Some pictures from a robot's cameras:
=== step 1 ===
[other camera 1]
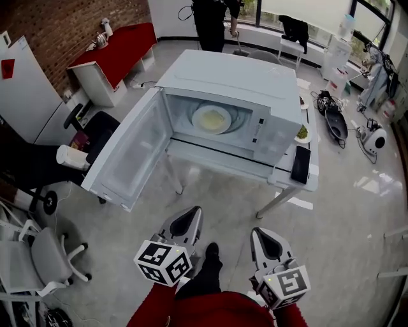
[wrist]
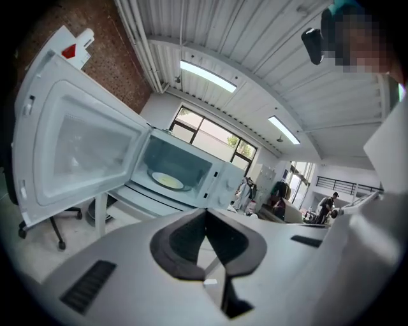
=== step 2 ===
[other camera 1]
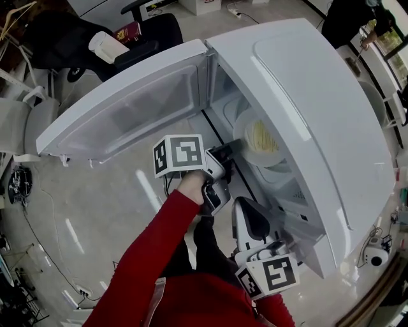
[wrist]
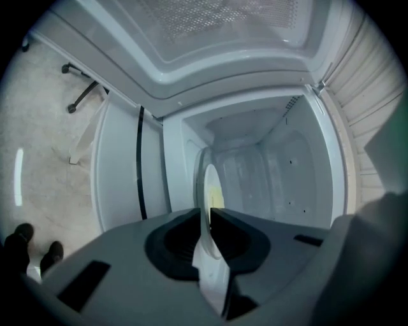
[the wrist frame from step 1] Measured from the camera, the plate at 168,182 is 0.41 m away.
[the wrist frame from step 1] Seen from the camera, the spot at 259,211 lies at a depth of 3.19 m.
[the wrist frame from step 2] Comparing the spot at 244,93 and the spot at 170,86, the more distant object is the spot at 244,93.
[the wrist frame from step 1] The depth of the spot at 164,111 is 2.59 m.
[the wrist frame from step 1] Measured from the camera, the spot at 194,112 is 2.91 m away.
